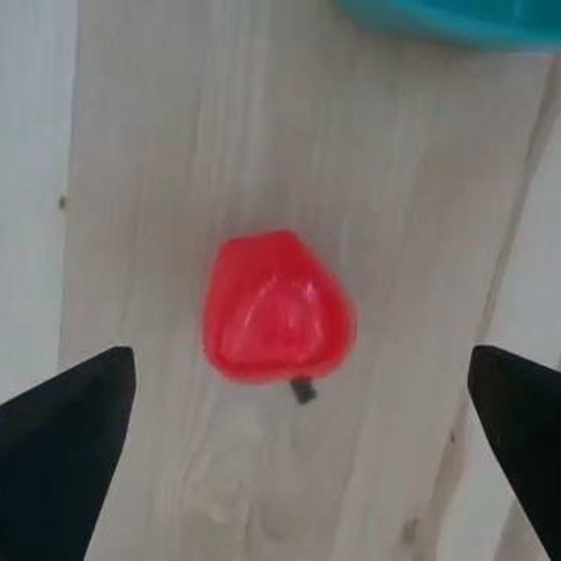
Prompt: you're the gripper. is the teal tupperware less than 20 centimetres from your fingertips?
(a) Yes
(b) No
Response: (a) Yes

